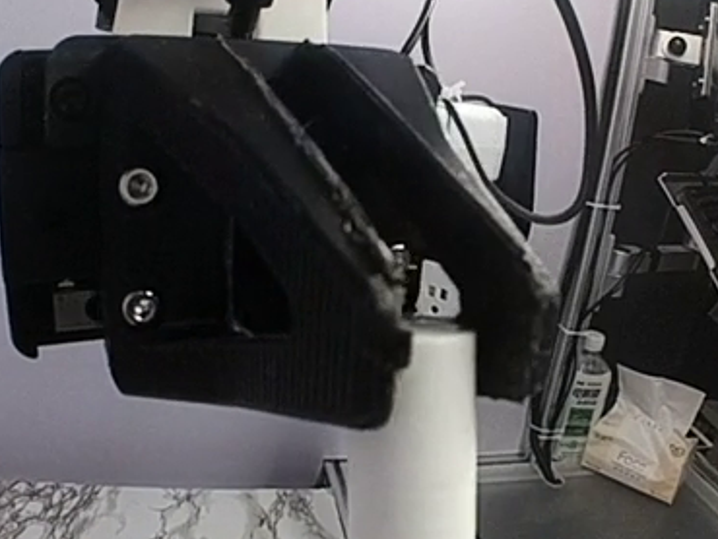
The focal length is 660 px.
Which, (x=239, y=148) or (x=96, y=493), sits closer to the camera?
(x=239, y=148)

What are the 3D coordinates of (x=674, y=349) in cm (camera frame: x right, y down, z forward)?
(44.0, 11.1, 83.9)

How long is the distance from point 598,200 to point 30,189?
71.6 centimetres

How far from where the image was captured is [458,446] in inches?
2.87

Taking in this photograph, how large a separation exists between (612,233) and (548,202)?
0.300 ft

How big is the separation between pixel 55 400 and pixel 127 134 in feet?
2.319

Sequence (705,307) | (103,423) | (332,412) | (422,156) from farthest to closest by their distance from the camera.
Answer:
(705,307) → (103,423) → (422,156) → (332,412)

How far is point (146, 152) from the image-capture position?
105 millimetres

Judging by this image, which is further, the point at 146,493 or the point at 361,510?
the point at 146,493

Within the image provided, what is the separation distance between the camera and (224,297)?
0.116 meters

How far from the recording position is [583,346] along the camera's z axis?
0.802 meters

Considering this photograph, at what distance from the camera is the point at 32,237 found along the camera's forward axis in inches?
4.90

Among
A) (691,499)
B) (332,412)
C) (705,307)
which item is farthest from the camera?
(705,307)

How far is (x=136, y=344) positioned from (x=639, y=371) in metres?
0.844

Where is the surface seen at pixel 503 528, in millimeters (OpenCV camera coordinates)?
(165, 301, 707)

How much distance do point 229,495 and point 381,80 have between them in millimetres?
690

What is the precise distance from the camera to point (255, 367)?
0.265ft

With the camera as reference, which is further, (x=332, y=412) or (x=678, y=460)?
(x=678, y=460)

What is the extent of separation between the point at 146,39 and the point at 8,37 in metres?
0.609

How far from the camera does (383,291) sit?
0.206ft

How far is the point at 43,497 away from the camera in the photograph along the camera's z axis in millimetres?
657

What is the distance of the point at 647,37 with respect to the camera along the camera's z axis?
679 millimetres

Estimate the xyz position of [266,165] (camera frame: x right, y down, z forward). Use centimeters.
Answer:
(-1.1, -1.2, 7.6)
